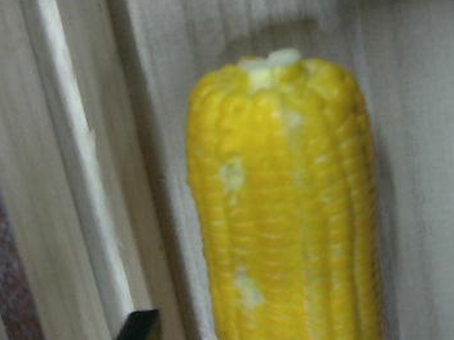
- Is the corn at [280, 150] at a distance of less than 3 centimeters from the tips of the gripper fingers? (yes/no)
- no
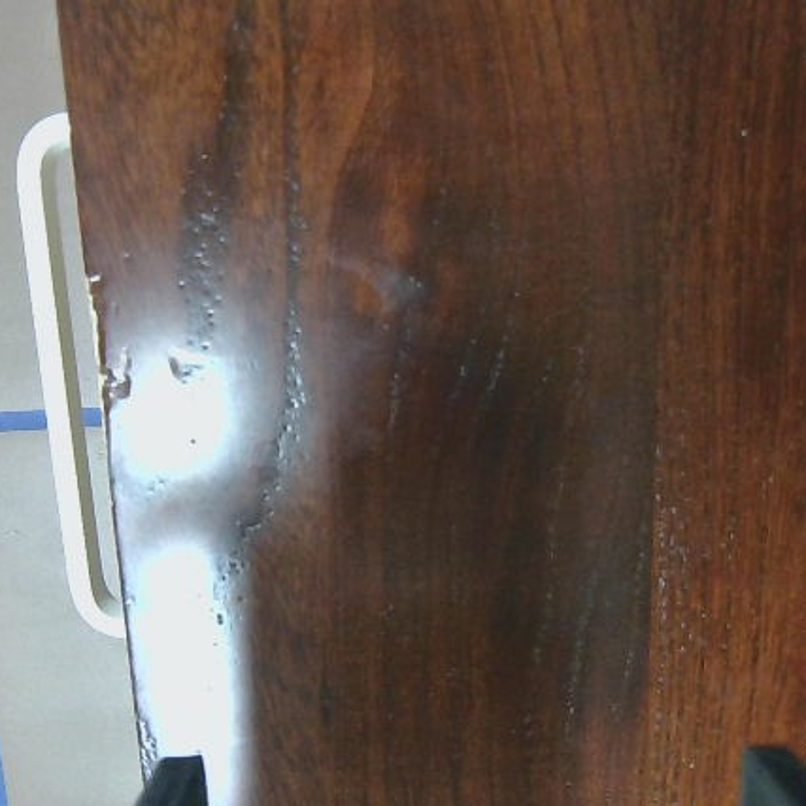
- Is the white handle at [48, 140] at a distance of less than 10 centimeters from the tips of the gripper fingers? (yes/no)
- no
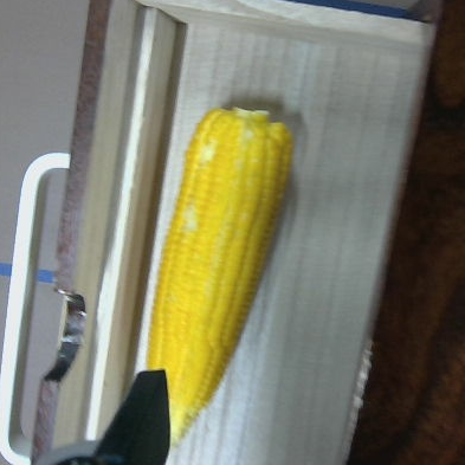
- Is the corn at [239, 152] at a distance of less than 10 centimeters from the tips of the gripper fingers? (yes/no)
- no
